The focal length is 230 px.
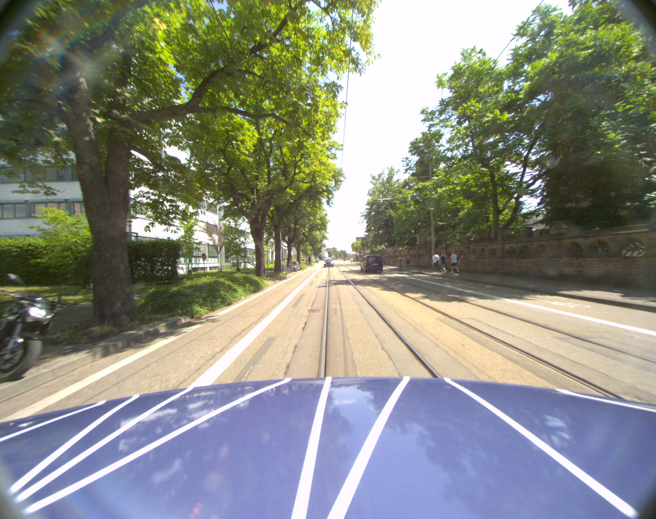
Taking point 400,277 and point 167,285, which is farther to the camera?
point 400,277

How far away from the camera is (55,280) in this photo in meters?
14.1

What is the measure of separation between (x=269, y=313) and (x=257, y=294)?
513 cm

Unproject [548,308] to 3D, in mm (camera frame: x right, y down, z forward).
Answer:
(6859, 1435, 7196)

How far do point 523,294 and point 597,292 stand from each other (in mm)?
2188

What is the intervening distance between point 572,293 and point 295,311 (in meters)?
10.5

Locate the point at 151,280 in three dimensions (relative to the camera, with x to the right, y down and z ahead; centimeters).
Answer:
(-1100, 115, 1426)

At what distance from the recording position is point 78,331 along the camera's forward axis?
5.78 meters

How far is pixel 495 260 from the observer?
1510 centimetres

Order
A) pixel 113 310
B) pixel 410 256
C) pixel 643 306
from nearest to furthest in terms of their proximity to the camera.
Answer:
pixel 113 310, pixel 643 306, pixel 410 256

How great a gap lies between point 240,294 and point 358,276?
1327 cm

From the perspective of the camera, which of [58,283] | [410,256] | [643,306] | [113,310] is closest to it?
[113,310]

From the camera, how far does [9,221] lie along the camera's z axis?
19993 millimetres

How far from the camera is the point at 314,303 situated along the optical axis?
857 centimetres

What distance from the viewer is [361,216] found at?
68.6 m

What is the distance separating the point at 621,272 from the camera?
8.57 metres

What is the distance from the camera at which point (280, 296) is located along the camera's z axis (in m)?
10.6

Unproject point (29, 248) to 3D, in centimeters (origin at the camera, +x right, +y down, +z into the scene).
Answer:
(-1799, -79, 1383)

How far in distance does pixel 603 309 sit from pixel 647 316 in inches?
36.0

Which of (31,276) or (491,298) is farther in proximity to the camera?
(31,276)

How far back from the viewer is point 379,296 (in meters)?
10.3

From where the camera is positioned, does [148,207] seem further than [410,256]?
No

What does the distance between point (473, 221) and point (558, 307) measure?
111ft
